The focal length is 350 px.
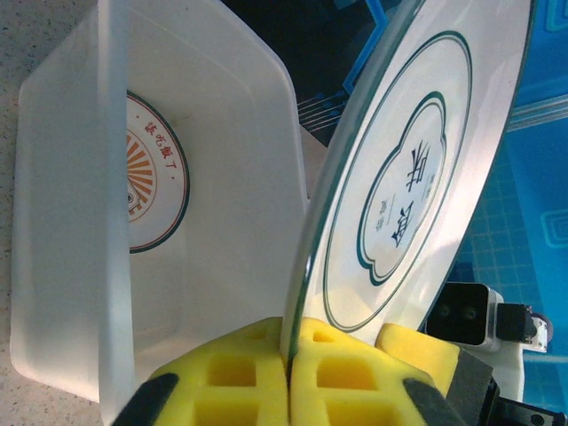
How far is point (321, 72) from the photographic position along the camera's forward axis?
654 mm

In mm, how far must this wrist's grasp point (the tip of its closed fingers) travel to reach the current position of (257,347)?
21

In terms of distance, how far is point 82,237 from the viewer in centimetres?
21.2

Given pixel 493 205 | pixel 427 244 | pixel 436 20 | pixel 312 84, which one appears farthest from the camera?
pixel 493 205

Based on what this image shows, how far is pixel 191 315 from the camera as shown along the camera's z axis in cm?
43.1

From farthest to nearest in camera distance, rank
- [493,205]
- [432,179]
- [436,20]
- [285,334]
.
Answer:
[493,205]
[432,179]
[436,20]
[285,334]

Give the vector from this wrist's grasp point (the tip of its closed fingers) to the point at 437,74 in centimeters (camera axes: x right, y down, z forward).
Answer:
(5.0, -8.0, 2.1)

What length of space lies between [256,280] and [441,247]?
0.234 m

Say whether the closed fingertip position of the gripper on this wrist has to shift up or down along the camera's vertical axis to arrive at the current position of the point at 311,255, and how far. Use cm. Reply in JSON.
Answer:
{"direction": "up", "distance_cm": 2.6}

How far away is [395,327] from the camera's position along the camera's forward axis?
0.171m

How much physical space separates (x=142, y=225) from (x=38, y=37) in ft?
0.693

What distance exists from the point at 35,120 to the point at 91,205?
0.134 metres

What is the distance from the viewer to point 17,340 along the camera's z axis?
0.277 m

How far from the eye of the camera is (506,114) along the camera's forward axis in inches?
6.78

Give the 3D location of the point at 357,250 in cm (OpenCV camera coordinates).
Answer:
(2.6, 1.3, 12.1)

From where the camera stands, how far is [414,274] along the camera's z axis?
189mm

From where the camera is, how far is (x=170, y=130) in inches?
17.08

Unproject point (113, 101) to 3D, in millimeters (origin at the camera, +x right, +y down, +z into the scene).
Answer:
(-97, -63, 195)

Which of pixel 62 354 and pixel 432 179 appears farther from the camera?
pixel 62 354

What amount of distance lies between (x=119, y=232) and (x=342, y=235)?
0.433 ft

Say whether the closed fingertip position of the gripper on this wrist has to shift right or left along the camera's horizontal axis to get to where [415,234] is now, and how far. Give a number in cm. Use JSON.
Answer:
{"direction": "right", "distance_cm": 6.2}

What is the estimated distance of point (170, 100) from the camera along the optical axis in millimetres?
421

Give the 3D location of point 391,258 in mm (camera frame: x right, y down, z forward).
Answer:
(48, 21, 153)

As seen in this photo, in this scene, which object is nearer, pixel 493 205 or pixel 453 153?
pixel 453 153

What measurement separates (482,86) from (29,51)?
390 millimetres

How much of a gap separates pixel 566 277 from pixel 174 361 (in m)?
0.818

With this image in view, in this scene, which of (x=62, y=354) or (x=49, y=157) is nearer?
(x=62, y=354)
